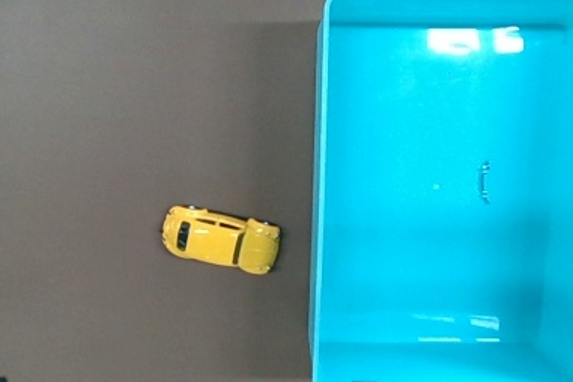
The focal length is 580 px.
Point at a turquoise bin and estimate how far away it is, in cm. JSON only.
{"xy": [482, 113], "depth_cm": 52.2}
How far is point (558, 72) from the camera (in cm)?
51.4
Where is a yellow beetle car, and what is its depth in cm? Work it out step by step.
Position in the image: (197, 233)
Edge pixels: (162, 226), (277, 251)
Apparent span = √((277 − 162)² + (251 − 226)²) = 118 px
Physical span ≈ 10.5 cm
Depth = focal length × physical span / apparent span = 580 × 10.5 / 118 = 51.6 cm
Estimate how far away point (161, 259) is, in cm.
54.9
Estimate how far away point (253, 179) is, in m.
0.537
